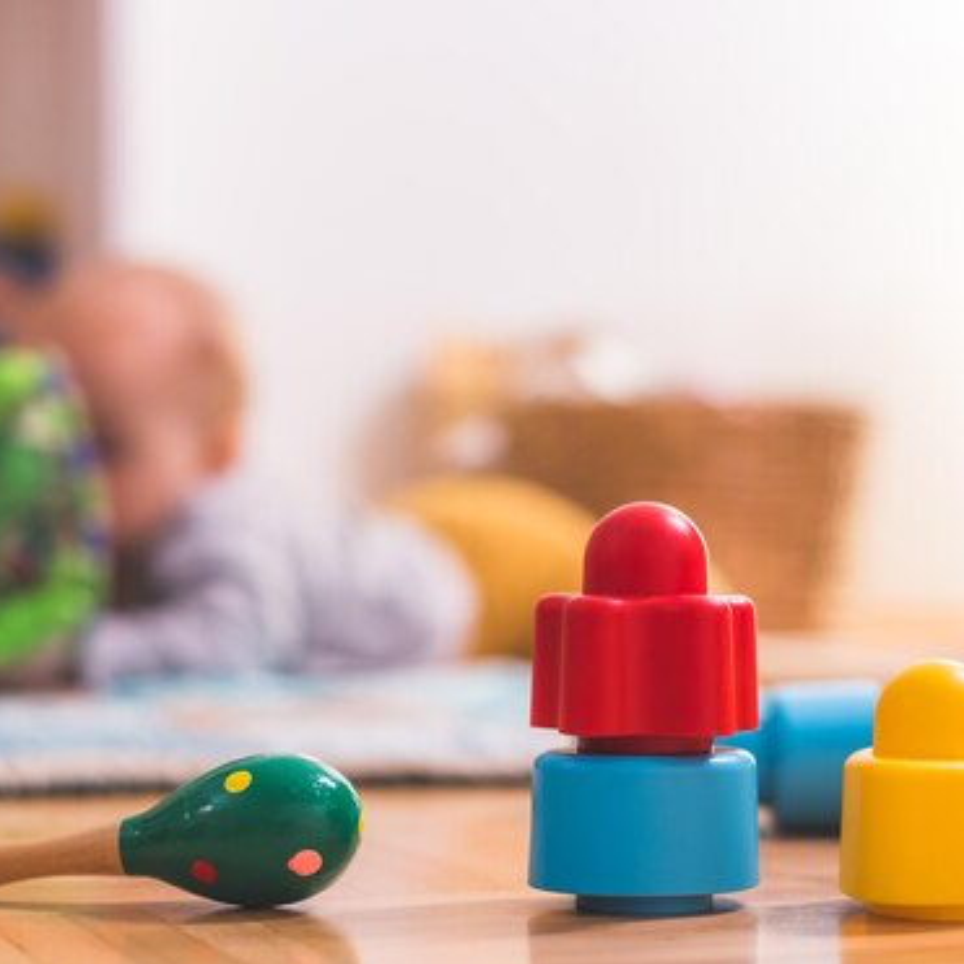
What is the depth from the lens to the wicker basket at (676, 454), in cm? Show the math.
Opposite edges: (503, 465), (860, 484)
True size parallel to the image plane ≈ 29.4 cm
Size in pixels = sqrt((860 - 503)^2 + (484 - 465)^2) = 358 px
Focal length ≈ 3480 px
Distance = focal length * true size / size in pixels = 3480 * 29.4 / 358 = 285.8 cm
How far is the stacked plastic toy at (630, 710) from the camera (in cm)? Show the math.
Opposite edges: (643, 503), (643, 916)
True size parallel to the image plane ≈ 10.3 cm
Size in pixels = 916 - 503 = 413 px
Distance = focal length * true size / size in pixels = 3480 * 10.3 / 413 = 86.8 cm
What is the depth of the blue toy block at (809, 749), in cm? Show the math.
Opposite edges: (722, 742), (871, 742)
True size parallel to the image plane ≈ 4.5 cm
Size in pixels = 871 - 722 = 149 px
Distance = focal length * true size / size in pixels = 3480 * 4.5 / 149 = 105.1 cm
